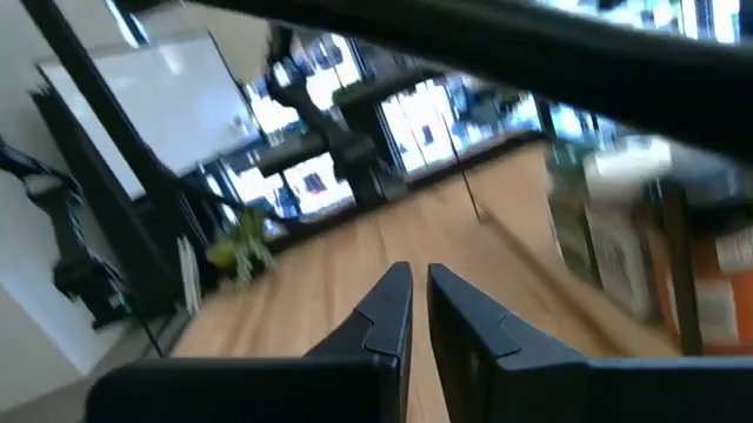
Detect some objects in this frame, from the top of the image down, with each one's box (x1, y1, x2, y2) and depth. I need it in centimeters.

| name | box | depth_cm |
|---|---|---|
| whiteboard | [40, 34, 258, 197] | 301.9 |
| green plant | [207, 208, 274, 287] | 68.6 |

